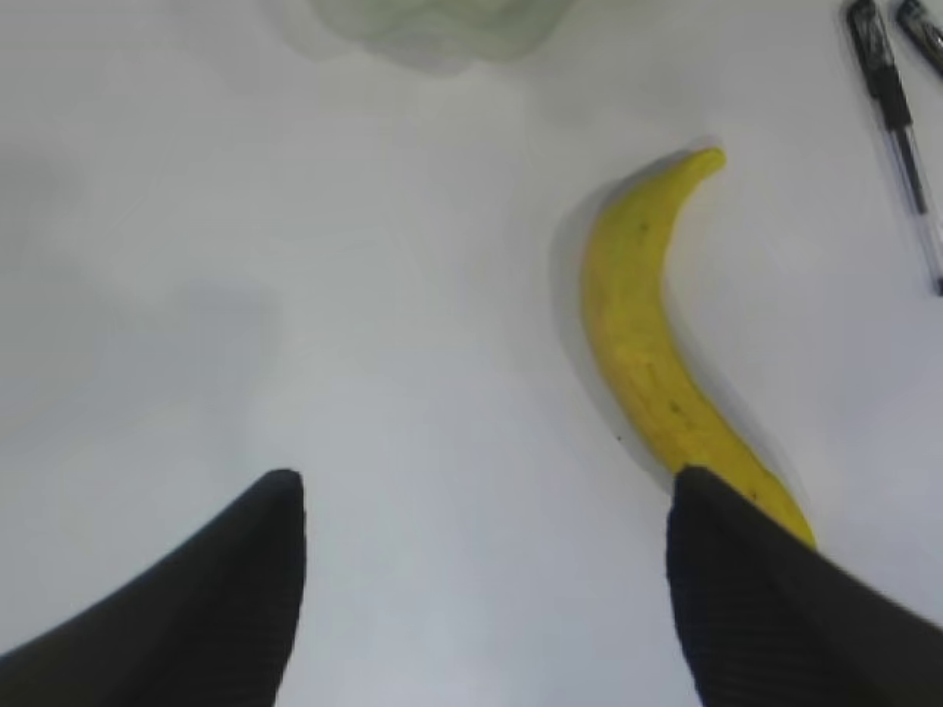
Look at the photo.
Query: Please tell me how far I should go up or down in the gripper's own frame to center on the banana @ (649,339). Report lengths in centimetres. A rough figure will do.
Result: Down 4 cm.
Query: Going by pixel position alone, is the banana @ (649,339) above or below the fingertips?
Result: Above.
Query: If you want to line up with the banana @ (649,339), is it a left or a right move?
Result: Right.
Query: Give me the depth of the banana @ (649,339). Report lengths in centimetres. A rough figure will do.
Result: 31 cm.
